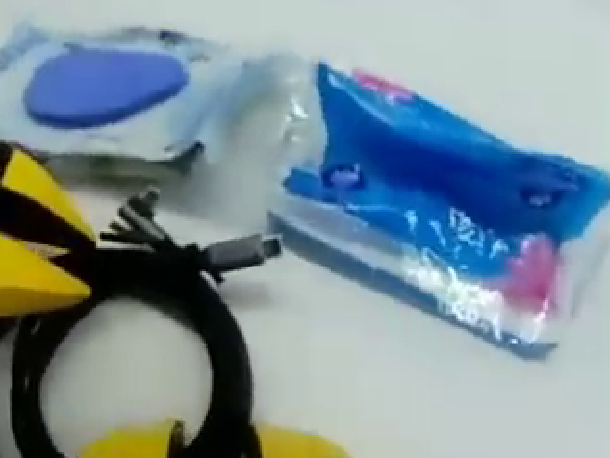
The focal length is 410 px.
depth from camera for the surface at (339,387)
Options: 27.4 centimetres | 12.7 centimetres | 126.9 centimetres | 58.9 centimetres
12.7 centimetres
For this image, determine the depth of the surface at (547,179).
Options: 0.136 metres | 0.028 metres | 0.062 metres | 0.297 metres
0.136 metres
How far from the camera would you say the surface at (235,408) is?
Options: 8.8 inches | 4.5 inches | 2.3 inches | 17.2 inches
4.5 inches
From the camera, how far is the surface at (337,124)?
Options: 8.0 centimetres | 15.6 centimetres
15.6 centimetres
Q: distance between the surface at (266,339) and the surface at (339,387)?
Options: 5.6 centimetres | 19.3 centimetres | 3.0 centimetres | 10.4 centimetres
3.0 centimetres
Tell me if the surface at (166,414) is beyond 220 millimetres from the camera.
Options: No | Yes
No
